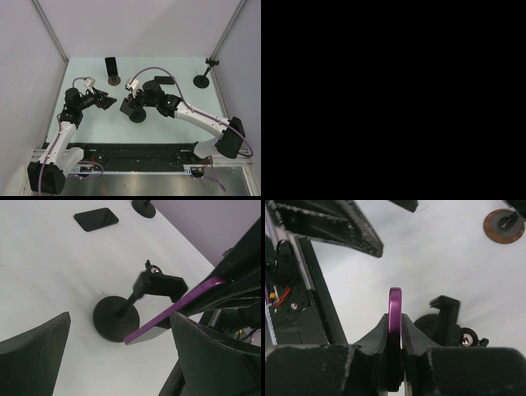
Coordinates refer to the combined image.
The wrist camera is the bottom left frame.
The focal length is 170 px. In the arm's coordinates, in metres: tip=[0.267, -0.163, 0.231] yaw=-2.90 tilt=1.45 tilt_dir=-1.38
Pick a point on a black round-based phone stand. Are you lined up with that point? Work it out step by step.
Black round-based phone stand: pixel (117, 323)
Where the gripper would land, going straight down: (73, 359)
Gap right in the picture ≈ 0.084 m
Gap up in the picture ≈ 0.081 m
Picture right, in the arm's axes = (cos(yaw), sin(yaw)) = (cos(-2.90), sin(-2.90)) = (-0.971, -0.239)
Picture up, in the arm's axes = (-sin(yaw), cos(yaw)) = (0.239, -0.971)
Move = gap right × picture right + gap up × picture up = 0.084 × (-0.971, -0.239) + 0.081 × (0.239, -0.971) = (-0.062, -0.099) m
Target = tip + move = (0.267, -0.163) + (-0.062, -0.099) = (0.205, -0.262) m
Length of the move = √((-0.062)² + (-0.099)²) = 0.117 m
Lined up (within 0.02 m)? 0.117 ≥ 0.02, so no
